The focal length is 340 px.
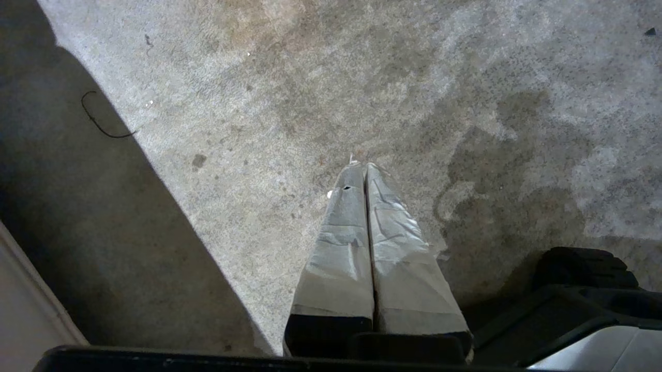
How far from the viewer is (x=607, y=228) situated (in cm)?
51.2

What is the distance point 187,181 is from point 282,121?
0.592 feet

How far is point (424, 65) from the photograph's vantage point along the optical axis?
0.486 m

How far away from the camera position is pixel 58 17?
50.4 cm

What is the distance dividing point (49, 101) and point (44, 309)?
0.322 metres

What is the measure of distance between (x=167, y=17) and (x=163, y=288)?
1.412 feet

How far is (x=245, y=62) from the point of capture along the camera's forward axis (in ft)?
1.634

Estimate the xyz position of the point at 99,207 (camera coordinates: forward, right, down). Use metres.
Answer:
(0.548, -0.383, 0.030)

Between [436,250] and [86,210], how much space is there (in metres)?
0.576

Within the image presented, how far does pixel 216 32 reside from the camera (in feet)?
1.618

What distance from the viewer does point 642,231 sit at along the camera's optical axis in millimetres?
510

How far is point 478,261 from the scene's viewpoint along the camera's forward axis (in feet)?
1.740

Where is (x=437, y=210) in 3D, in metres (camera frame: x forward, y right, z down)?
(0.520, 0.164, 0.032)

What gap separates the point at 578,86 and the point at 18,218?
90.7cm

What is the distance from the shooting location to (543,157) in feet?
1.638

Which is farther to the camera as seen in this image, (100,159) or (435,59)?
(100,159)

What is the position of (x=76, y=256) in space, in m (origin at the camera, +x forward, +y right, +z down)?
(0.564, -0.433, 0.114)

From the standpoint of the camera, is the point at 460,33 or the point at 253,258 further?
the point at 253,258

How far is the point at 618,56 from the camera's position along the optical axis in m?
0.472

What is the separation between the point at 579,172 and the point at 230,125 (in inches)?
20.96

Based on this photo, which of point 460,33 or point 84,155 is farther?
point 84,155
